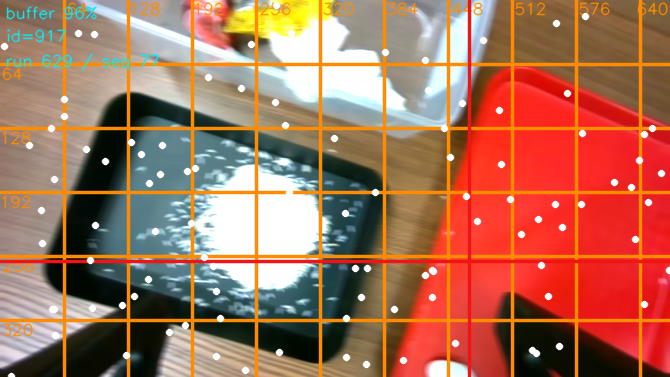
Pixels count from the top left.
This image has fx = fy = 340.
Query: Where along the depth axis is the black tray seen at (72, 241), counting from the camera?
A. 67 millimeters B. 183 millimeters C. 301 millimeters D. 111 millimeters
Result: C
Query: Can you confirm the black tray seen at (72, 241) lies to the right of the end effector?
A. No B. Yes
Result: A
